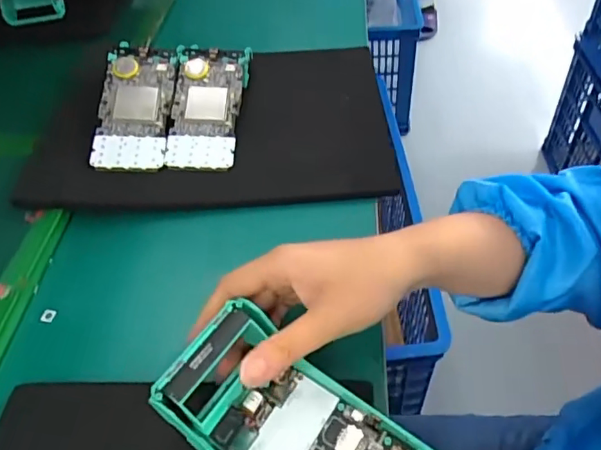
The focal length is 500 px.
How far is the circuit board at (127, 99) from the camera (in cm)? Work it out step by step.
Opposite edges: (145, 46), (125, 171)
Physical size ≈ 12.6 cm
Size in pixels = √((145 − 125)² + (171 − 46)²) = 127 px
Distance = focal length × physical size / size in pixels = 500 × 12.6 / 127 = 49.6 cm
